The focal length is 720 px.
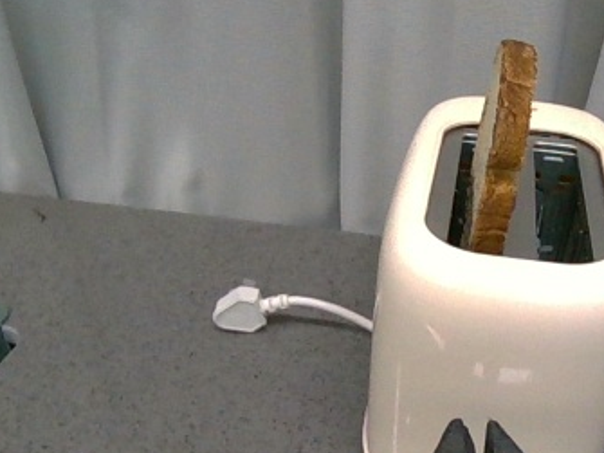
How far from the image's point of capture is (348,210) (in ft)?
2.13

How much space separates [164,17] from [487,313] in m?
0.42

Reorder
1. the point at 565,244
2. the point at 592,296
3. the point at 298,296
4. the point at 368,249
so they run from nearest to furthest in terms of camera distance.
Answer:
the point at 592,296 < the point at 565,244 < the point at 298,296 < the point at 368,249

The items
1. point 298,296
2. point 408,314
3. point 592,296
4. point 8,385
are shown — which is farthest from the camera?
point 298,296

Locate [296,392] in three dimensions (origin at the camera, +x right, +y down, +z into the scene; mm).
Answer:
(-3, 110, 475)

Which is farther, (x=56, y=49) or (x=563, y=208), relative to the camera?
(x=56, y=49)

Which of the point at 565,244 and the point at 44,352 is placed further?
the point at 44,352

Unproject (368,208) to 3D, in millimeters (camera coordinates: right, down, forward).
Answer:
(60, -15, 644)

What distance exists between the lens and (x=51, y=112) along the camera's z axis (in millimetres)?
690

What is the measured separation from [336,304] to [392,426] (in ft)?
0.68

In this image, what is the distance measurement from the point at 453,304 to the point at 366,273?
0.29m

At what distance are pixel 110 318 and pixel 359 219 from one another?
9.01 inches

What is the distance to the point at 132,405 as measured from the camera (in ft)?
1.55

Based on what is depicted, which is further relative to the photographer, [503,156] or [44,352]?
[44,352]

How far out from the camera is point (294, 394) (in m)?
0.47

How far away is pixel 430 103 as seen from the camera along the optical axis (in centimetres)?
58.1

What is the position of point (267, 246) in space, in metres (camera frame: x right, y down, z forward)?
(-0.028, 0.019, 0.641)

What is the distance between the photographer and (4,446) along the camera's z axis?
44.7cm

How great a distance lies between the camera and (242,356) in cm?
51.0

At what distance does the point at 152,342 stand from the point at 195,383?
0.195 ft

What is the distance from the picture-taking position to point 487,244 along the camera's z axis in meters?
0.32

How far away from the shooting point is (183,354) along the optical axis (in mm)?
516

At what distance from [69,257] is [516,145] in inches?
17.59
